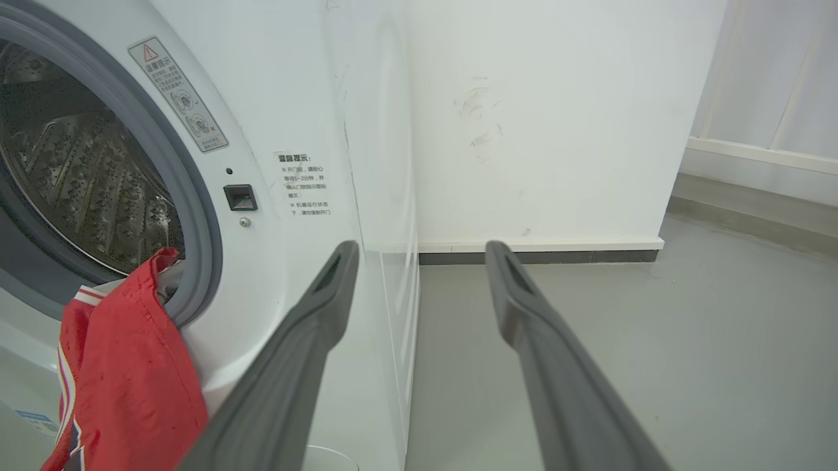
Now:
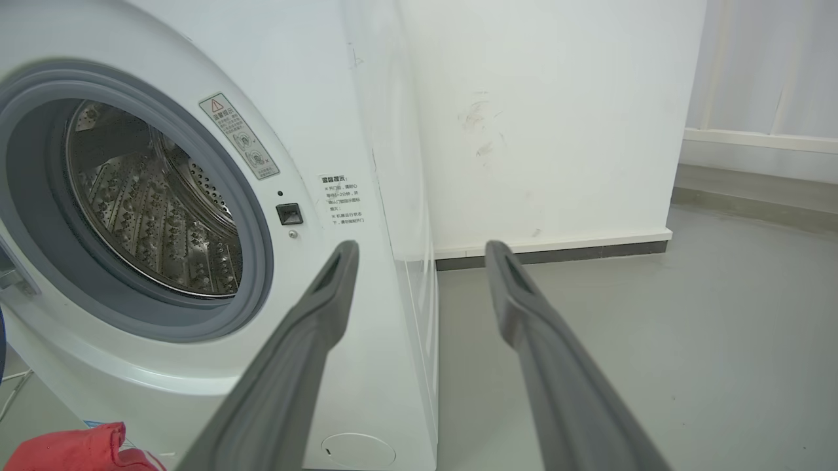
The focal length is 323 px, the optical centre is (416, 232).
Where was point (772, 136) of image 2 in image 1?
[771, 151]
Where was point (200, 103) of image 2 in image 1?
[130, 49]
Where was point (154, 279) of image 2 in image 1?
[96, 258]
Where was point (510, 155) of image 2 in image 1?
[506, 148]
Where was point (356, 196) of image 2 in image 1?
[321, 182]
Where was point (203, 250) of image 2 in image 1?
[163, 227]
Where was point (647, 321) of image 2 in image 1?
[634, 333]
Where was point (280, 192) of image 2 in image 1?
[229, 170]
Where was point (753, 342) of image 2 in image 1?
[739, 363]
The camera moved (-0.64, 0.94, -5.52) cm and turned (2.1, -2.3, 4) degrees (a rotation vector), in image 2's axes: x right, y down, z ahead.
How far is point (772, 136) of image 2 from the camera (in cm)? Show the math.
Match in image 1: (771, 151)
Lens distortion: too large to triangulate
Estimated depth ≈ 109.2 cm
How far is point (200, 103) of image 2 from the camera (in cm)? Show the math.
Match in image 1: (130, 49)
Lens distortion: too large to triangulate
Estimated depth ≈ 27.9 cm
